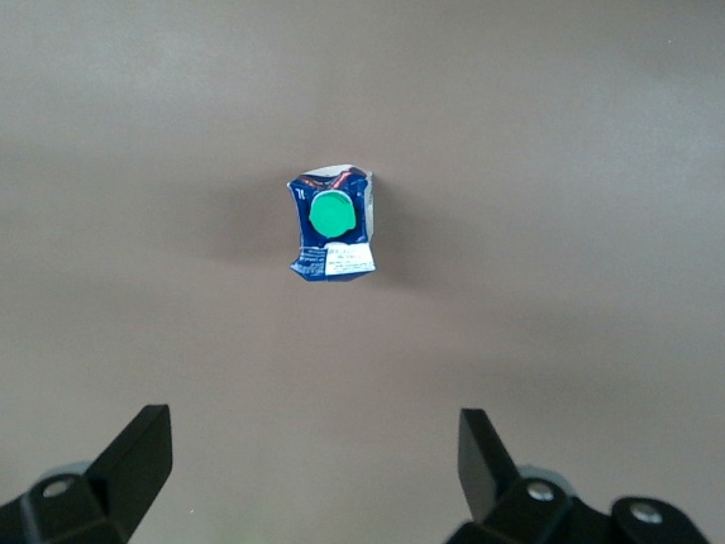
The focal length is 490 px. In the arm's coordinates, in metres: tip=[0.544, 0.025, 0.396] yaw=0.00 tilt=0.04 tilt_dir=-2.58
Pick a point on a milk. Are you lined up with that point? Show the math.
Milk: pixel (332, 224)
Spot straight below the gripper: (351, 246)
Offset right in the picture ≈ -0.008 m
Offset up in the picture ≈ 0.046 m
Picture right, in the arm's axes = (cos(yaw), sin(yaw)) = (cos(0.00), sin(0.00)) = (1.000, 0.000)
Picture up, in the arm's axes = (-sin(yaw), cos(yaw)) = (0.000, 1.000)
Move = offset right × picture right + offset up × picture up = -0.008 × (1.000, 0.000) + 0.046 × (0.000, 1.000) = (-0.008, 0.046) m
Goal = tip + move = (0.544, 0.025) + (-0.008, 0.046) = (0.536, 0.071) m
Distance to move = √((-0.008)² + 0.046²) = 0.047 m
Lined up (within 0.02 m)? 0.047 ≥ 0.02, so no
